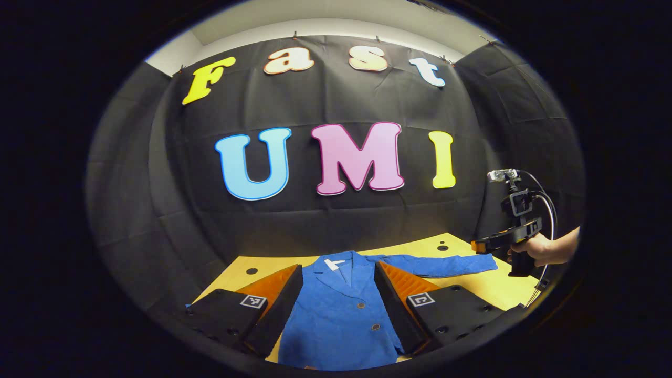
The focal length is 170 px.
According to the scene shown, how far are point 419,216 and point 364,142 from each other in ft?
1.609

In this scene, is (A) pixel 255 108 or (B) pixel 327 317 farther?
(A) pixel 255 108

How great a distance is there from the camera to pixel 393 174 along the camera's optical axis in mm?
693

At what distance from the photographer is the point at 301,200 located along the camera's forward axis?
68.5cm

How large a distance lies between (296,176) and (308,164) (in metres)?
0.072

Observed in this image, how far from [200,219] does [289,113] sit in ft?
2.302

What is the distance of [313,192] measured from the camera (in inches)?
27.04

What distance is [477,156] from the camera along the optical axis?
75.4 cm

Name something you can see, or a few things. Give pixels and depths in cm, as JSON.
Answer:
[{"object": "blue jacket", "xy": [341, 310], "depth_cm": 37.8}]

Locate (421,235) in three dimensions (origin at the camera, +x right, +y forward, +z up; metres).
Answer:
(0.465, 0.806, -0.260)

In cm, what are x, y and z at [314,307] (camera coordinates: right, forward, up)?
(-6.5, 39.3, -38.6)

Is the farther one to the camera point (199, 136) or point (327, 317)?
point (199, 136)

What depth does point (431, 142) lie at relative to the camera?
27.14 inches

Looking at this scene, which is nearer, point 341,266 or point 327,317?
point 327,317

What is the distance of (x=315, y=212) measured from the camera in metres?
0.708

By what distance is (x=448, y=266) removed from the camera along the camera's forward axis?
1.523 feet

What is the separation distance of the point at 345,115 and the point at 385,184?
1.219 ft

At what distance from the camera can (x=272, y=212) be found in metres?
0.675
